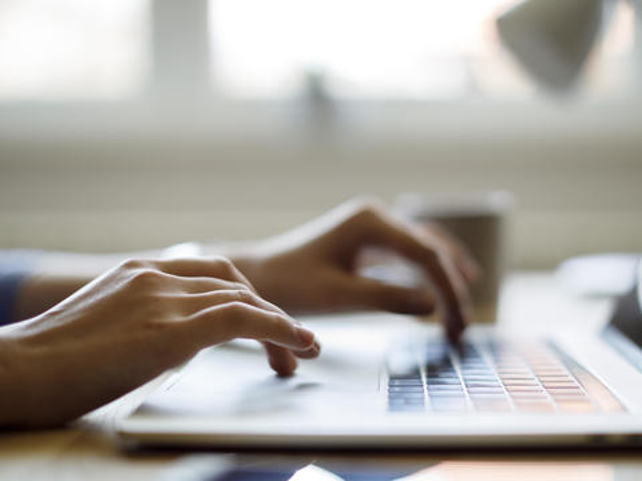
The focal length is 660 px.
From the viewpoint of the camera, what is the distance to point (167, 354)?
390mm

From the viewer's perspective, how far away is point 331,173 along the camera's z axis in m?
1.32

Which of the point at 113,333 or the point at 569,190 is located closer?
the point at 113,333

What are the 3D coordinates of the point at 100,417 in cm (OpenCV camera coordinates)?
(-13, 11, 40)

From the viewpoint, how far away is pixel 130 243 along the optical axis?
4.17ft

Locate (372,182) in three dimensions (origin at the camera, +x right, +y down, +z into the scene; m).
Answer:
(0.10, -0.12, 1.31)

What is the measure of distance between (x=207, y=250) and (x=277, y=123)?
0.54 m

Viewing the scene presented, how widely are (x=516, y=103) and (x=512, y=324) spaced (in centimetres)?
75

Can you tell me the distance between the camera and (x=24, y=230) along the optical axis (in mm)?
1262

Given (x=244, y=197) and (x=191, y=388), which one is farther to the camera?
(x=244, y=197)

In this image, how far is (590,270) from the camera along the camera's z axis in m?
0.95

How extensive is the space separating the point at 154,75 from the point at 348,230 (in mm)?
862

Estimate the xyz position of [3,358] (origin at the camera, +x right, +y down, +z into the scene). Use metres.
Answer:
(-0.18, 0.07, 0.38)

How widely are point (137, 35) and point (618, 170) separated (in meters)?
1.02

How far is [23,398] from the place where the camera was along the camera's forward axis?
0.37 meters

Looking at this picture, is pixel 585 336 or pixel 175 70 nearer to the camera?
pixel 585 336

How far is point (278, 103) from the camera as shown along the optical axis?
4.47 feet

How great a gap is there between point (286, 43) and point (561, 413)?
1.21 meters

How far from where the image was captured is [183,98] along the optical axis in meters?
1.39

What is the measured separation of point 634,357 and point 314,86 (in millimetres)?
920

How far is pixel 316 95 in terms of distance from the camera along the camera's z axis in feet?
4.23

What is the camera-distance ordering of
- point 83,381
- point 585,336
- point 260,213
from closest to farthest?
point 83,381 < point 585,336 < point 260,213

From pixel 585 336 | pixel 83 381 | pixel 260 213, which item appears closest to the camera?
pixel 83 381
